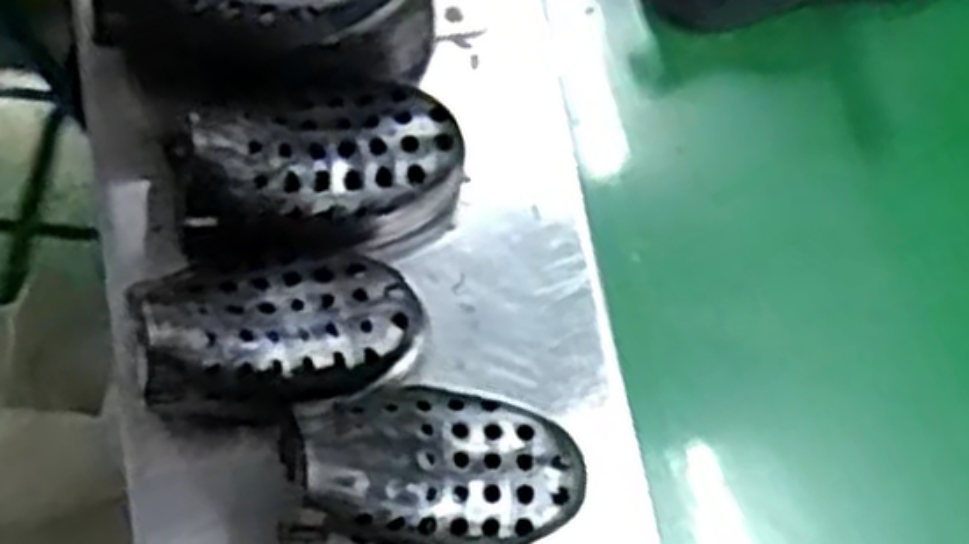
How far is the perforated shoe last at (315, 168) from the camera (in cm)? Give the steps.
Edge pixels: (175, 190), (465, 163)
Actual span ≈ 13.8 cm
Apparent span = √((465 − 175)² + (190 − 163)²) = 291 px
Focal length ≈ 1300 px
Distance = focal length × actual span / apparent span = 1300 × 13.8 / 291 = 61.6 cm
